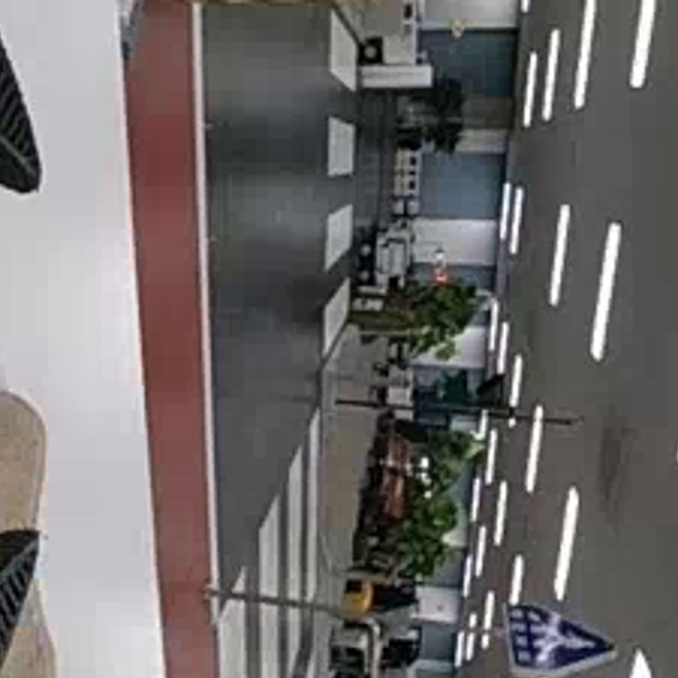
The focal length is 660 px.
Find the true width of the sign near [561, 649]. Tell me briefly.
The sign near [561, 649] measures 1.5 feet across.

